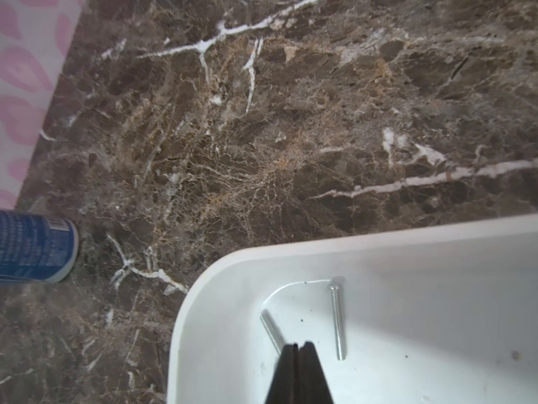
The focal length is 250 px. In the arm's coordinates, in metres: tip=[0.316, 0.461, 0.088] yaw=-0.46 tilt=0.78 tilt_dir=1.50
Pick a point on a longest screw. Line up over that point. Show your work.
Longest screw: pixel (335, 286)
Spot straight below the gripper: (334, 329)
Offset right in the image ~ 0.001 m
Offset up in the image ~ 0.025 m
Image right, in the arm's axes = (cos(yaw), sin(yaw)) = (cos(-0.46), sin(-0.46)) = (0.896, -0.444)
Image up, in the arm's axes = (-sin(yaw), cos(yaw)) = (0.444, 0.896)
Move = offset right * image right + offset up * image up = 0.001 * (0.896, -0.444) + 0.025 * (0.444, 0.896) = (0.012, 0.022) m
Goal = tip + move = (0.316, 0.461) + (0.012, 0.022) = (0.328, 0.483) m
Length of the move = sqrt(0.012**2 + 0.022**2) = 0.025 m
Lined up before moving (within 0.02 m)? 0.025 >= 0.02, so no
